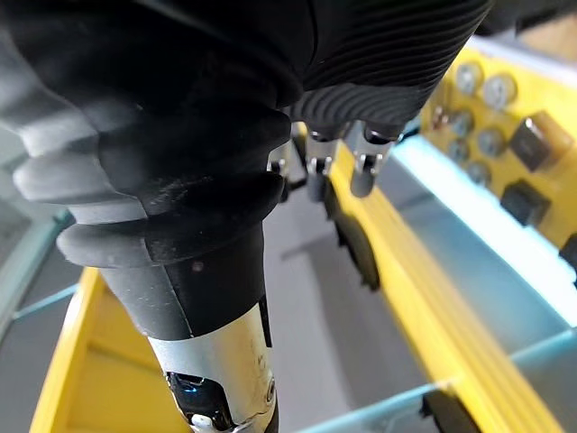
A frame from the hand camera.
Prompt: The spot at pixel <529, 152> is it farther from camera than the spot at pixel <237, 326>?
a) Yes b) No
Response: a

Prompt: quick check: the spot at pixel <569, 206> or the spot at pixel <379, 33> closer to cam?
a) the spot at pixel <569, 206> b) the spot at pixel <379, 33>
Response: b

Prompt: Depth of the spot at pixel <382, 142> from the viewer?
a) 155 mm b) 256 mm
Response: a

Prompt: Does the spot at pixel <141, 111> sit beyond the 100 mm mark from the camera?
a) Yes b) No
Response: b

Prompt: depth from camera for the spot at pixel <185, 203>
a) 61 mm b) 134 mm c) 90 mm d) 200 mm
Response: a

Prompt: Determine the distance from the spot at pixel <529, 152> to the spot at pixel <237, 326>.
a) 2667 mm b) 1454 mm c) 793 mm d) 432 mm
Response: c

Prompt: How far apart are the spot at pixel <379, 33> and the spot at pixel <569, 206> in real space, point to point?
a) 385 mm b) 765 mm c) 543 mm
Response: b

